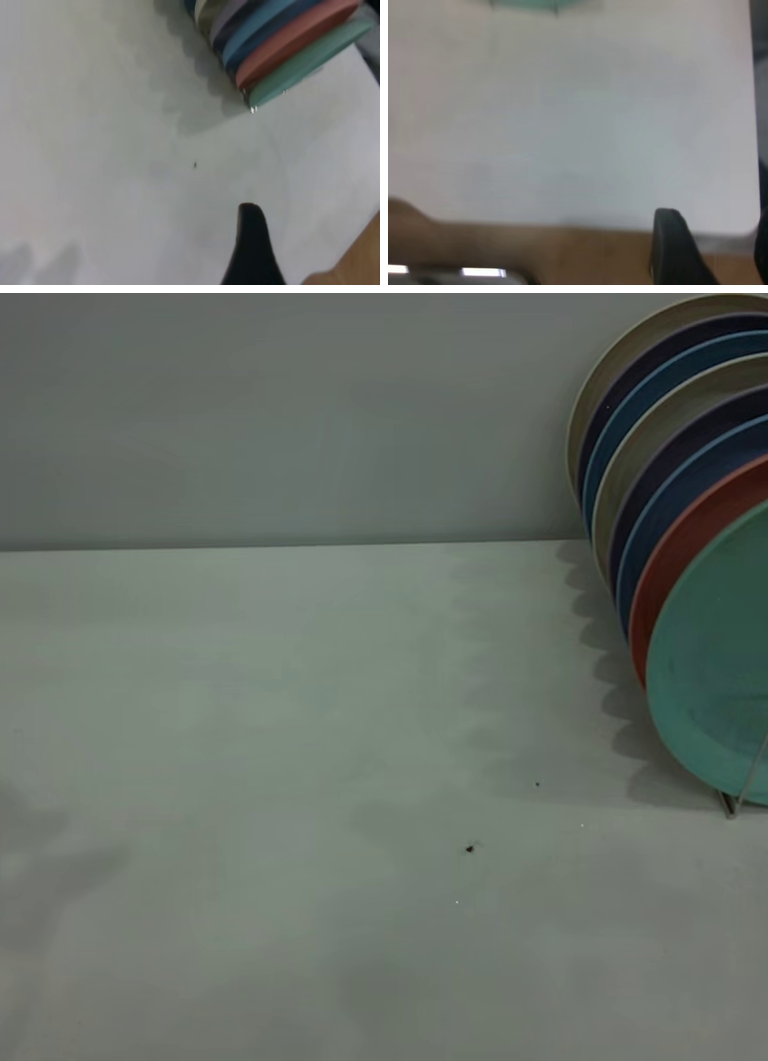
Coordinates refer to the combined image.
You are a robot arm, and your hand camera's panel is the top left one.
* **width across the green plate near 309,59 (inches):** 1.2
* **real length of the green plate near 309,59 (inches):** 7.5
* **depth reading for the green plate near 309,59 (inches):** 18.0
